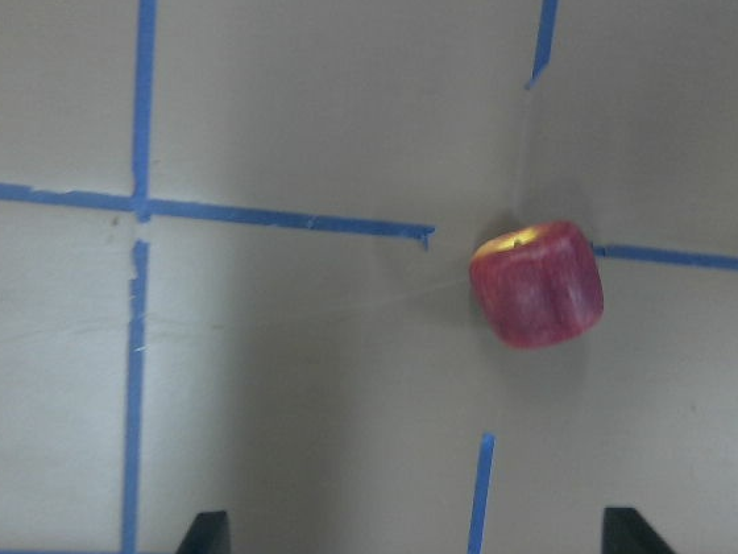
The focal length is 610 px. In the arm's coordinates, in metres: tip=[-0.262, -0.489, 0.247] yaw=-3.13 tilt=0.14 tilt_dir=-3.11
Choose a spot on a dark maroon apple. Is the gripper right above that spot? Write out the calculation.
Dark maroon apple: pixel (535, 280)
Going straight down, the gripper lands at: (335, 350)
Error right in the picture ≈ 0.111 m
Error up in the picture ≈ 0.048 m
Picture right, in the arm's axes = (cos(yaw), sin(yaw)) = (cos(-3.13), sin(-3.13)) = (-1.000, -0.012)
Picture up, in the arm's axes = (-sin(yaw), cos(yaw)) = (0.012, -1.000)
Move = error right × picture right + error up × picture up = 0.111 × (-1.000, -0.012) + 0.048 × (0.012, -1.000) = (-0.110, -0.049) m
New position = tip + move = (-0.262, -0.489) + (-0.110, -0.049) = (-0.372, -0.538) m
Distance to move = √((-0.110)² + (-0.049)²) = 0.120 m
Lined up (within 0.02 m)? 0.120 ≥ 0.02, so no
